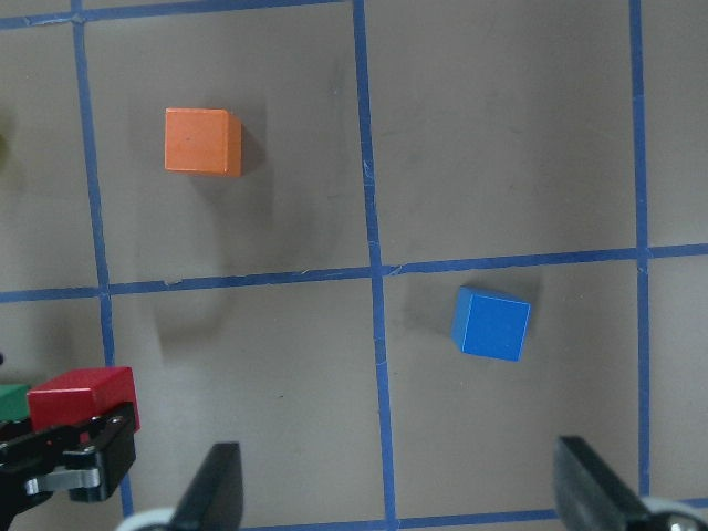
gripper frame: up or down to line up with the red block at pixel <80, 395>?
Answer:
Shift down.
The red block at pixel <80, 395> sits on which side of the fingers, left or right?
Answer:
Confirmed: left.
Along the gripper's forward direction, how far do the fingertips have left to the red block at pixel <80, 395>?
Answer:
Roughly 167mm ahead of the tips.
